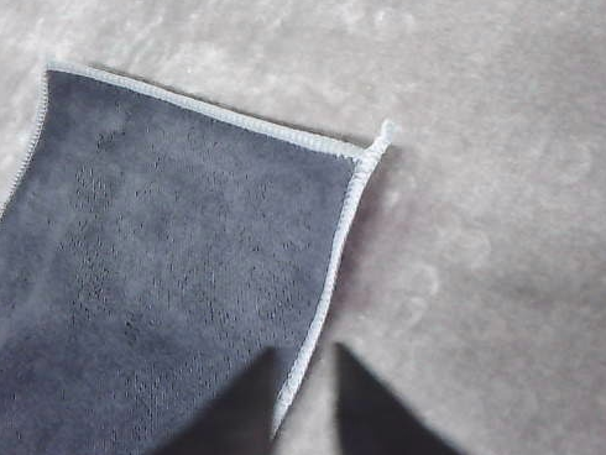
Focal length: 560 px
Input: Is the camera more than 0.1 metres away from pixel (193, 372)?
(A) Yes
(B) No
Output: A
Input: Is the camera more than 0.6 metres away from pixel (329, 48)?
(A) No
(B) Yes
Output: A
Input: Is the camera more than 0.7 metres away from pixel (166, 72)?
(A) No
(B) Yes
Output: A
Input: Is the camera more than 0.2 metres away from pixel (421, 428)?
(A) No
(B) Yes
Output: A
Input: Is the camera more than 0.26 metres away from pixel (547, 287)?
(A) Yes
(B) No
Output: B
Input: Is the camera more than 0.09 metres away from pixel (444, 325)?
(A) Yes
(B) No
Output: A
